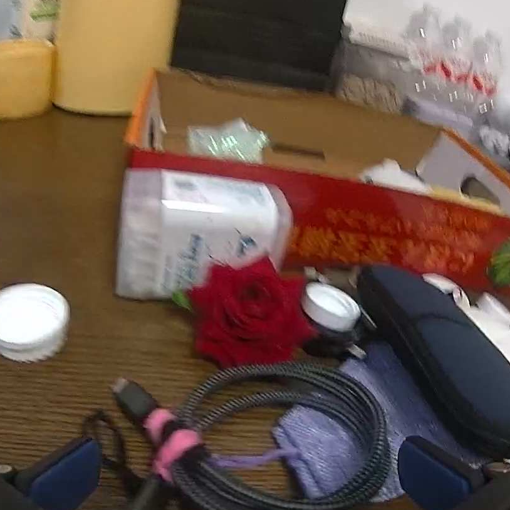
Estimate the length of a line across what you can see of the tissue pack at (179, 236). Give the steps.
Physical size: about 8.2 cm
Endpoints: (118, 232), (285, 244)
Size in pixels = sqrt((285 - 118)^2 + (244 - 232)^2) = 167 px
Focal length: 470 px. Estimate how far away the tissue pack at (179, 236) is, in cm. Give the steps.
Distance from the camera = focal length * physical size / size in pixels = 470 * 8.2 / 167 = 23.1 cm
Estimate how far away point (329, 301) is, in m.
0.241
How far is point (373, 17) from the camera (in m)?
0.622
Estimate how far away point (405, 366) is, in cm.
20.8
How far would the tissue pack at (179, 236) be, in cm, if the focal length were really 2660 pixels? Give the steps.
Distance from the camera = focal length * physical size / size in pixels = 2660 * 8.2 / 167 = 130.6 cm
